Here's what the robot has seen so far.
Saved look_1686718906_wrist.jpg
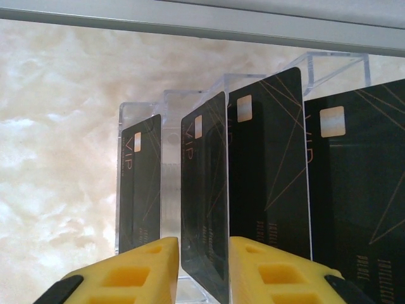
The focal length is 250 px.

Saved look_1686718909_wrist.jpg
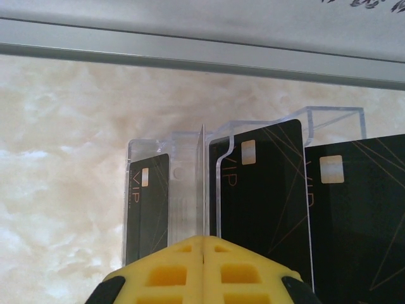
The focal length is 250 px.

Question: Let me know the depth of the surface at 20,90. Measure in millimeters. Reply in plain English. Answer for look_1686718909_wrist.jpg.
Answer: The depth of the surface at 20,90 is 170 millimeters.

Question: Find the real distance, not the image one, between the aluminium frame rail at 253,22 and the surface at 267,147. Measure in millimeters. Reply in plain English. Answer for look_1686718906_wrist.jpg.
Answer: distance from the aluminium frame rail at 253,22 to the surface at 267,147 is roughly 160 millimeters

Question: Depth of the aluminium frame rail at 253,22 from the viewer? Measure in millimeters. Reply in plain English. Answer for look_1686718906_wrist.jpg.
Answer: Seen from the camera, the aluminium frame rail at 253,22 lies at a depth of 212 millimeters.

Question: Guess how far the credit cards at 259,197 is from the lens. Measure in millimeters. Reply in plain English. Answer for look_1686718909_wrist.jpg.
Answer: As far as I can tell, the credit cards at 259,197 are 107 millimeters from the camera.

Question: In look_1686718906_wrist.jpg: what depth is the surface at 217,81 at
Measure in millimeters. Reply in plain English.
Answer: The camera sees the surface at 217,81 at a depth of 182 millimeters.

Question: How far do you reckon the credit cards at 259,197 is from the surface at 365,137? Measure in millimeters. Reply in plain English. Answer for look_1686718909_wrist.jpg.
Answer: Measured in 3D, the distance from the credit cards at 259,197 to the surface at 365,137 is 156 millimeters.

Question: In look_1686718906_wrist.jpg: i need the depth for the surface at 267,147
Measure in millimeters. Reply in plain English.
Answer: The estimated depth of the surface at 267,147 from the camera is 98 millimeters.

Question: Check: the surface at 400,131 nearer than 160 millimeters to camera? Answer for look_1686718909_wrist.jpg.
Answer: no

